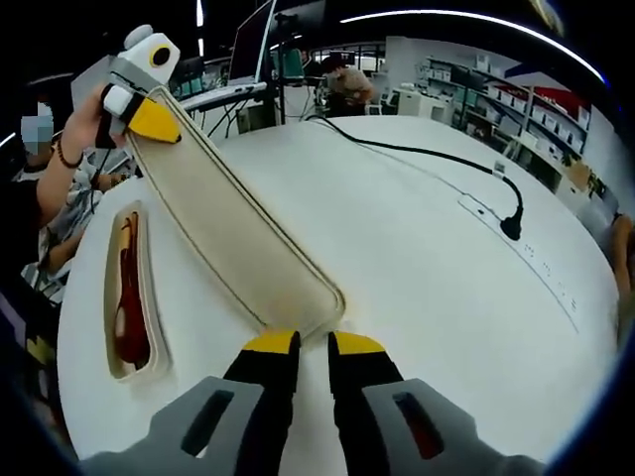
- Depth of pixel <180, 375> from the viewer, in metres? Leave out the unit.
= 0.097
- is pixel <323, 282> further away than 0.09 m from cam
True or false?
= true
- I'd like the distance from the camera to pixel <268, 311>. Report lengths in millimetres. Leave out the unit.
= 124
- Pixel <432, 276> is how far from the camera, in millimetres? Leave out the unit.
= 158
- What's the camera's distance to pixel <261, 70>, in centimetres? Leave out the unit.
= 34.2
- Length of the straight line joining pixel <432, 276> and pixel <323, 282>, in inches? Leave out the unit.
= 3.9
